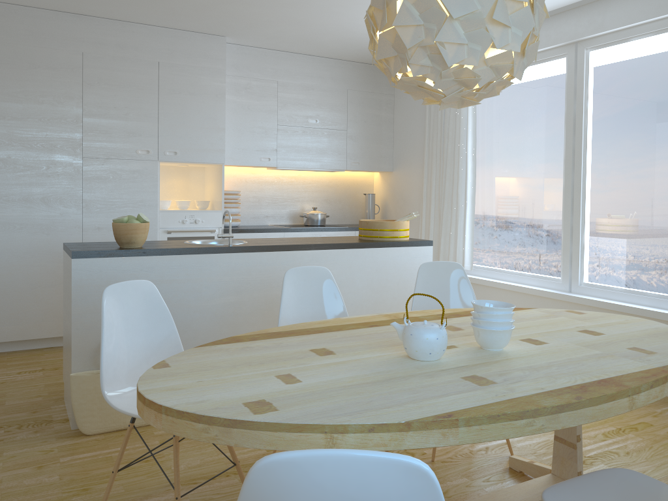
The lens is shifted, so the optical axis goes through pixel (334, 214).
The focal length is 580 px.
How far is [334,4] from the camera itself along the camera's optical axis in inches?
171

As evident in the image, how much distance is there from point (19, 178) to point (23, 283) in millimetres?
822

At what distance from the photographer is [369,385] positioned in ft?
5.29

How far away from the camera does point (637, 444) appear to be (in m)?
2.98

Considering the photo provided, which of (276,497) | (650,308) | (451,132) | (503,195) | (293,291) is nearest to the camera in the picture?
(276,497)

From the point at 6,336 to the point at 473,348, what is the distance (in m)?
3.93

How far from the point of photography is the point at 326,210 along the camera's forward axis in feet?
21.3

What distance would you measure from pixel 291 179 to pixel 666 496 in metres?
5.03

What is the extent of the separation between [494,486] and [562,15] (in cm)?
349

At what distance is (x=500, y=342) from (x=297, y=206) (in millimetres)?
4458

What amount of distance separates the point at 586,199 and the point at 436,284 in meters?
1.80

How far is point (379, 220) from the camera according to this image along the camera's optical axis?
14.7 ft

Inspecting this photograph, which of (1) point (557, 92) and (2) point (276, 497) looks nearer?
(2) point (276, 497)

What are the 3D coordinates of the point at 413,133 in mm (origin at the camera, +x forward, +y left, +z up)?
(6103, -838, 853)

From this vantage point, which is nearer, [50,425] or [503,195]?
[50,425]

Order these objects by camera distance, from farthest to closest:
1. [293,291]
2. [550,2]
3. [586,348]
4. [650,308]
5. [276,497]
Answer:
[550,2] → [650,308] → [293,291] → [586,348] → [276,497]

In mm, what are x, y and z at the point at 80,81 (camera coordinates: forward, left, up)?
(4674, 2052, 1070)

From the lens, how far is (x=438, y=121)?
5618 millimetres

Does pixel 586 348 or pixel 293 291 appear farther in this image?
pixel 293 291

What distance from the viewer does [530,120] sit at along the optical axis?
15.9ft

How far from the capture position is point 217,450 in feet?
9.32

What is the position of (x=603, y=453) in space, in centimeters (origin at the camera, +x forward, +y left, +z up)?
(287, -134, -119)

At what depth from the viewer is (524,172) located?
4897mm
